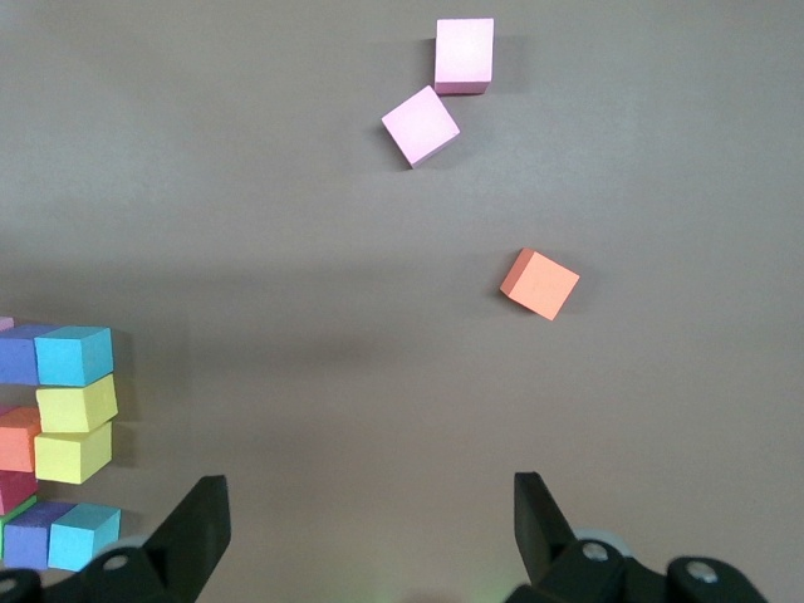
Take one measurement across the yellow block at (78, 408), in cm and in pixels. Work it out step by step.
Physical size: about 6.0 cm
Opposite edges: (74, 387), (83, 432)
Size in the image = sqrt((83 - 74)^2 + (432 - 387)^2) = 46 px
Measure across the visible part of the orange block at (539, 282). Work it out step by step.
Physical size: about 6.0 cm
Opposite edges: (525, 307), (552, 260)
Size in the image = sqrt((552 - 525)^2 + (307 - 260)^2) = 54 px
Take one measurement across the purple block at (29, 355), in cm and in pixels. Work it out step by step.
Physical size: about 8.1 cm
Opposite edges: (29, 324), (29, 385)
Size in the image = 385 - 324 = 61 px
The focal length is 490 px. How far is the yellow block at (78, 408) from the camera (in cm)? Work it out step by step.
Distance = focal length * physical size / size in the image = 490 * 6.0 / 46 = 63.9 cm
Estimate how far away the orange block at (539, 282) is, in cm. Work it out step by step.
Distance = focal length * physical size / size in the image = 490 * 6.0 / 54 = 54.4 cm
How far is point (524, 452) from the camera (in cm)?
65.1
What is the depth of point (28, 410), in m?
0.668
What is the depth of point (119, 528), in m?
0.706
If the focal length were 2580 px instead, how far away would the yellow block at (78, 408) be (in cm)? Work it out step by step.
Distance = focal length * physical size / size in the image = 2580 * 6.0 / 46 = 336.5 cm
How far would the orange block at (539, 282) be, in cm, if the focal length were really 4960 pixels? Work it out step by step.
Distance = focal length * physical size / size in the image = 4960 * 6.0 / 54 = 551.1 cm
